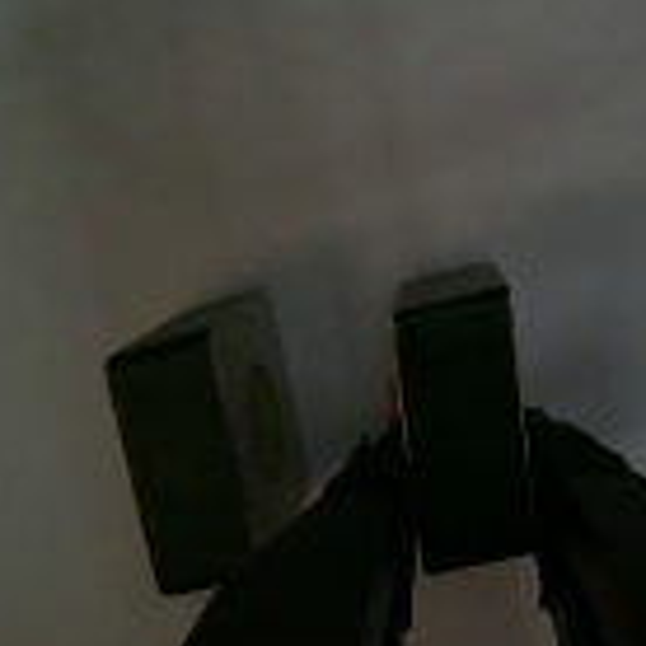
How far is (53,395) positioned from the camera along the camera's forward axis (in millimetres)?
213

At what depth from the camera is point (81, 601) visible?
22.1cm

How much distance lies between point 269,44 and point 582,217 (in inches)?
3.30

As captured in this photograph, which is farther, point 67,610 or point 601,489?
point 67,610

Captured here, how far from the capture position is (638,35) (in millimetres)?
166

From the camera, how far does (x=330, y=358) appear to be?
0.636ft

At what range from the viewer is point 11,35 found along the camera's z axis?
0.655ft

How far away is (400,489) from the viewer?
0.373 ft

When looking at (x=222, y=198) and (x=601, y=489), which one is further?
(x=222, y=198)

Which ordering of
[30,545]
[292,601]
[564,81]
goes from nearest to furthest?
1. [292,601]
2. [564,81]
3. [30,545]

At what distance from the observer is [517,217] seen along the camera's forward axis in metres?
0.18

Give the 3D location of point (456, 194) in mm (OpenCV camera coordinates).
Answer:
(33, -24, 181)

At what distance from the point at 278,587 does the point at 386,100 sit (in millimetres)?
116

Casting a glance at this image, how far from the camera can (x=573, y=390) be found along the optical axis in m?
0.18

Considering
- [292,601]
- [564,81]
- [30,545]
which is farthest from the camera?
[30,545]

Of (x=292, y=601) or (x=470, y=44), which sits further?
(x=470, y=44)

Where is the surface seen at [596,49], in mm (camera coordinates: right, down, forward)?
(65, -49, 169)

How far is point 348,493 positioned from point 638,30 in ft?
0.38

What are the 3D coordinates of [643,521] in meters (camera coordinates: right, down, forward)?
(0.042, 0.020, 0.090)

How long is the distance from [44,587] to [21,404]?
0.135ft

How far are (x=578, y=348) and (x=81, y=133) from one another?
0.13 m

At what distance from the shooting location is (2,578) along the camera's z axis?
0.741 feet

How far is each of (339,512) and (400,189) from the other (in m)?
0.09
